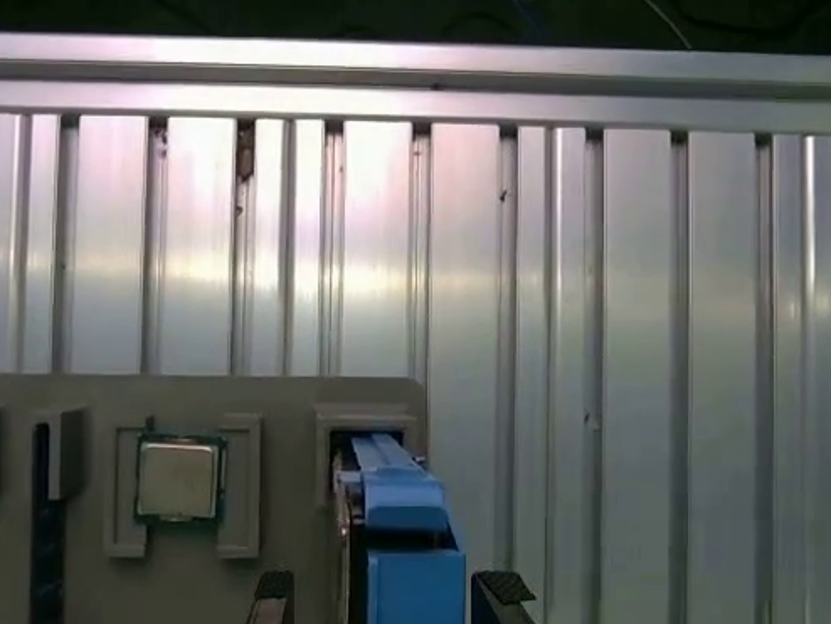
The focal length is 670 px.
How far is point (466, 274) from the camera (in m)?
0.303
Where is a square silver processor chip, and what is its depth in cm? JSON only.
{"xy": [179, 470], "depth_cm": 27.5}
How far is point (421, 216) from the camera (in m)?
0.304
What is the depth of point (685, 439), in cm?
30.2
